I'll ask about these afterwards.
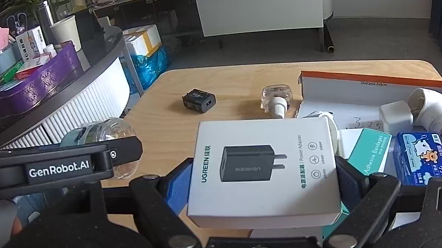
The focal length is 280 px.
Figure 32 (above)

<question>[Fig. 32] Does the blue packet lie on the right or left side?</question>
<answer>right</answer>
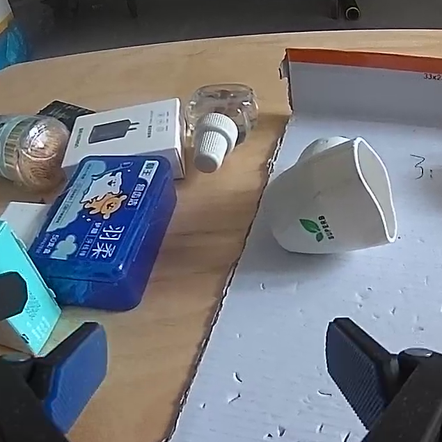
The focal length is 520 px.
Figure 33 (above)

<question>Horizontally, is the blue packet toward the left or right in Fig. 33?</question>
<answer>left</answer>
